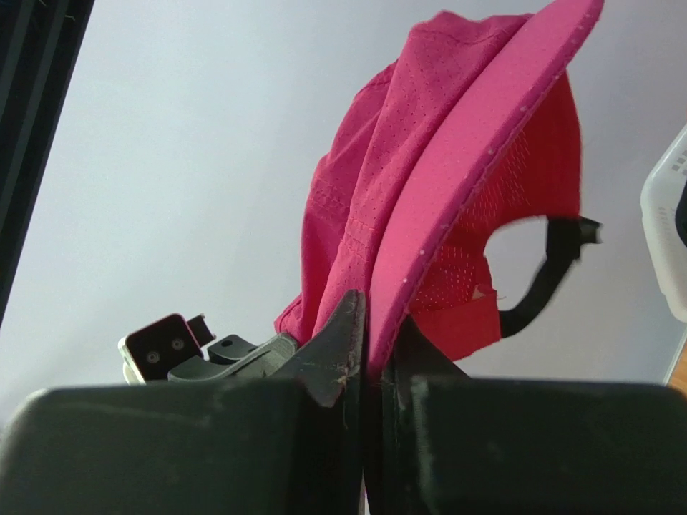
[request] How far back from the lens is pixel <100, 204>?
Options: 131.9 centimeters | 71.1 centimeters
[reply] 71.1 centimeters
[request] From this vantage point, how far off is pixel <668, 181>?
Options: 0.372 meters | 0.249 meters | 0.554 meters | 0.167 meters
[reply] 0.554 meters
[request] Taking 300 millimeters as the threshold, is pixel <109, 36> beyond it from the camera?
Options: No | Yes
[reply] Yes
